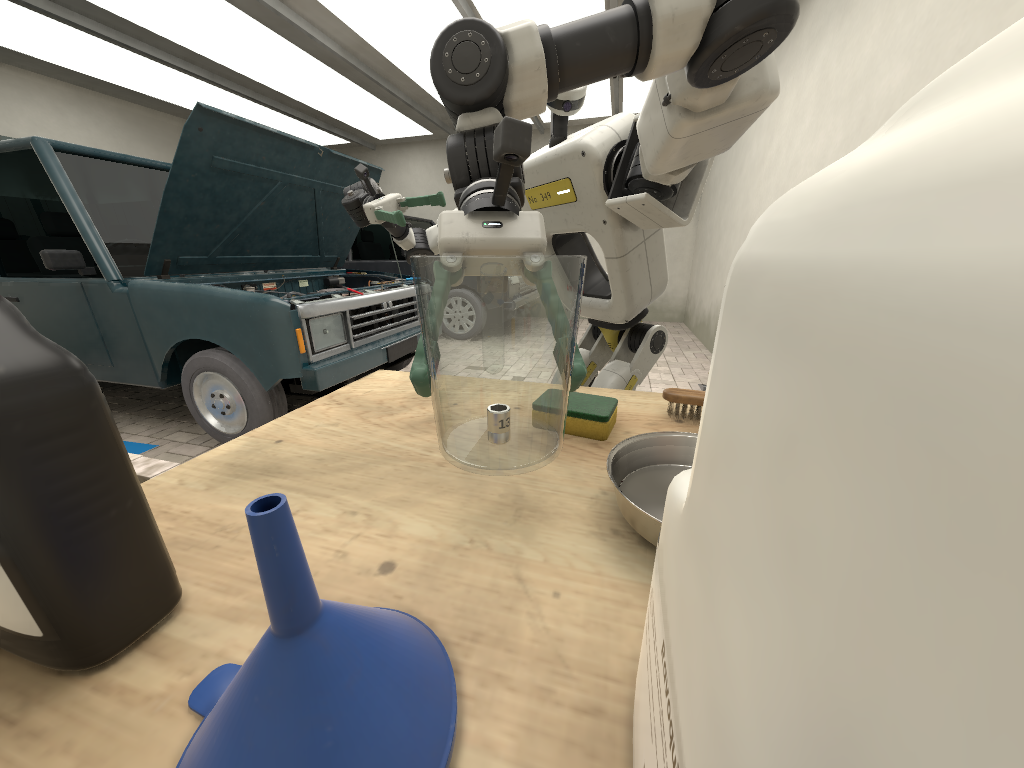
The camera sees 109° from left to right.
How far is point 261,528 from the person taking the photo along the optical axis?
0.394 ft

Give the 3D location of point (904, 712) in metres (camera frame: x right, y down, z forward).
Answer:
(0.028, 0.023, 0.026)

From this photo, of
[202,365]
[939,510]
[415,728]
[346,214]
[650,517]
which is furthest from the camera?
[346,214]

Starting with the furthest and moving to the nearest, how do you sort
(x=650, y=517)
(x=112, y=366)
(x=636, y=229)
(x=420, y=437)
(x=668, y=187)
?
(x=112, y=366) → (x=636, y=229) → (x=668, y=187) → (x=420, y=437) → (x=650, y=517)

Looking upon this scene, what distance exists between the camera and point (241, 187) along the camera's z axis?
83.65 inches

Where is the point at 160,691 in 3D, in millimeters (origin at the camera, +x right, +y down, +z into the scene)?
(-176, 154, 183)

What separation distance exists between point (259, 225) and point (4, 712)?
289.9 cm

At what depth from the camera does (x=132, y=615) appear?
0.654 feet

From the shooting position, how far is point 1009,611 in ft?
0.066

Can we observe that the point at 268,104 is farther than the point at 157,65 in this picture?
Yes

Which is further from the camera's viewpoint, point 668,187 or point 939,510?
point 668,187

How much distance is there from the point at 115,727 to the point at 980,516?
298 mm

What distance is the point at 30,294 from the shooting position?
221.4cm

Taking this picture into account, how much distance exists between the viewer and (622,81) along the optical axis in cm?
425.8

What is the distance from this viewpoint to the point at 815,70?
2.355 m

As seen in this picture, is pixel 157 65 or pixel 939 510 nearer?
pixel 939 510

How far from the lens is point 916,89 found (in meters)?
1.496

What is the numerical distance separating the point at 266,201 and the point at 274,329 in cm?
105.5

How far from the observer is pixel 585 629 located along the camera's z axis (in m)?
0.211

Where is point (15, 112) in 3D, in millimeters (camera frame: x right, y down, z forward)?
(-5211, -2850, 3833)

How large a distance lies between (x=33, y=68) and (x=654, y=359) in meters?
6.924

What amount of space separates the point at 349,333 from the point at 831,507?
7.969 feet

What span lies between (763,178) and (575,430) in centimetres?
381.4
